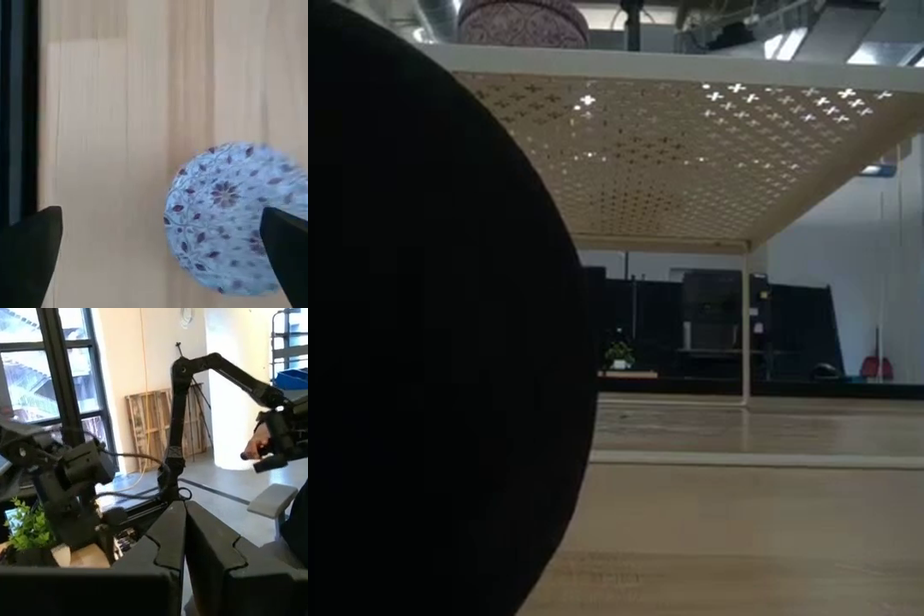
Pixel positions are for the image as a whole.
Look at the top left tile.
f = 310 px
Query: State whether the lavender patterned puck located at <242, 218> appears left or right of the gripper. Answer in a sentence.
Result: From the hand's current position, the lavender patterned puck located at <242, 218> is to the right.
